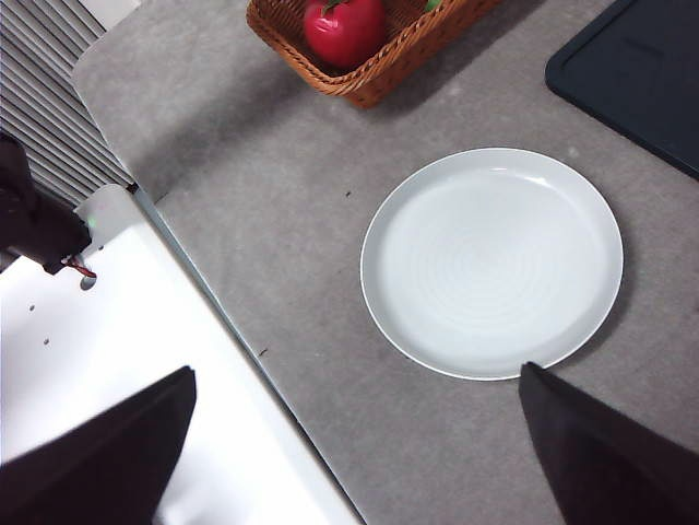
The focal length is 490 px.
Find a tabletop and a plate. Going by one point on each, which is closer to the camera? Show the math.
Tabletop: at (274, 197), depth ≈ 47.6 cm
Plate: at (492, 264), depth ≈ 37.3 cm
Compare the depths: 37.3 < 47.6
Closer to the camera: plate
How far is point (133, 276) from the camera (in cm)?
49.2
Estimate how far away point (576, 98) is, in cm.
40.2
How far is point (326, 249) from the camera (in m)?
0.432
